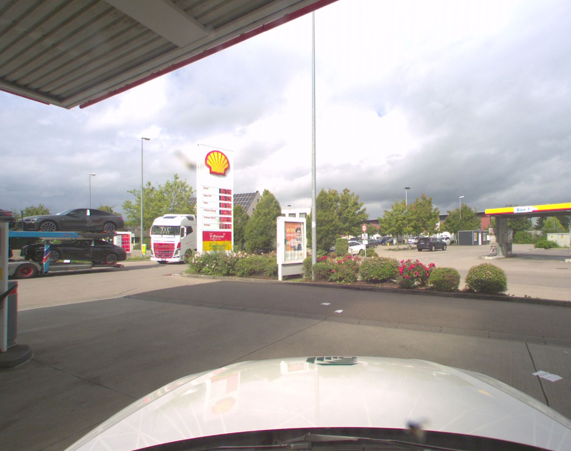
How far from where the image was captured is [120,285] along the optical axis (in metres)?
13.3

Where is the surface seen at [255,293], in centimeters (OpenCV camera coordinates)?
(-87, 211, 988)

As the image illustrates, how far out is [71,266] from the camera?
18140 mm

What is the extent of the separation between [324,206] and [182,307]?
2024 cm

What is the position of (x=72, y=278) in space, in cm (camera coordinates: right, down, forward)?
(-1044, 265, 1700)

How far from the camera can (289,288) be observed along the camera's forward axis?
1064 centimetres

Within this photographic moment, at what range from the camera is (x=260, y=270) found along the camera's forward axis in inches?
554

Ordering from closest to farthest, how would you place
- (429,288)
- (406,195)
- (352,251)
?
(429,288) < (352,251) < (406,195)

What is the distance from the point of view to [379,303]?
7348 millimetres

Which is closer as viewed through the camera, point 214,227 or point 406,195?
point 214,227

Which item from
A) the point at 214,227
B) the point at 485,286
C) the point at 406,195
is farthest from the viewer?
the point at 406,195

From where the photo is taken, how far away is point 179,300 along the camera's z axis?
9277 millimetres

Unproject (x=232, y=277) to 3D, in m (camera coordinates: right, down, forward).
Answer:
(-2.25, 2.26, 14.04)

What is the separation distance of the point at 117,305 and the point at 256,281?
5203 mm

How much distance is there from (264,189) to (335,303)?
28.6 m

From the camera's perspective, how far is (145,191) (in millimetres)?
73464

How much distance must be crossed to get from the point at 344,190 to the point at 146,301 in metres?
26.3

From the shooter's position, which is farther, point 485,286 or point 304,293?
point 304,293

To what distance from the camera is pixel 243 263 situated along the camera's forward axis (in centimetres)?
1404

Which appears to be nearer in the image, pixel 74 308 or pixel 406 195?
pixel 74 308

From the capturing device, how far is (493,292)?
7.49 meters

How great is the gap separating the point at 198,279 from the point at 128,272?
7502 mm

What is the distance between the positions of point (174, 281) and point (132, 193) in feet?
218
